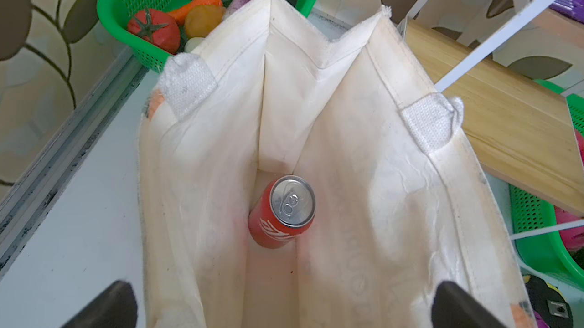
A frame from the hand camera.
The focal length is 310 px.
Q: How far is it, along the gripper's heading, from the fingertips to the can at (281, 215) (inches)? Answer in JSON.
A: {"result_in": 7.5}
